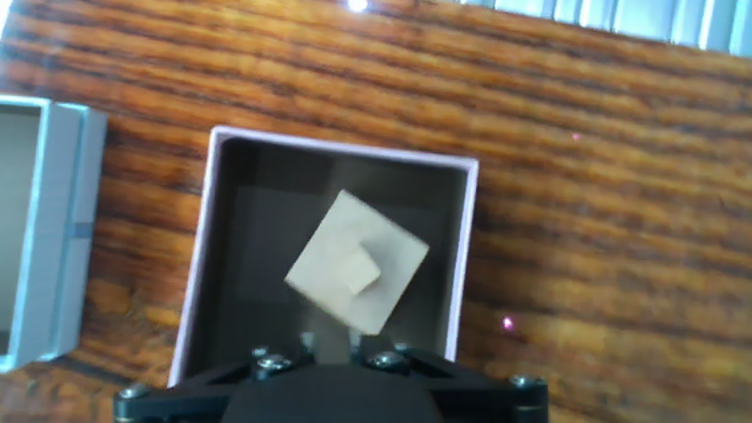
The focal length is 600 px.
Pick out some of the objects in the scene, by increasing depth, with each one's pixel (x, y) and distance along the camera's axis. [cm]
1. beige wooden block: [358, 270]; 31.6 cm
2. beige wooden block: [350, 223]; 32.8 cm
3. pink open box: [264, 195]; 39.4 cm

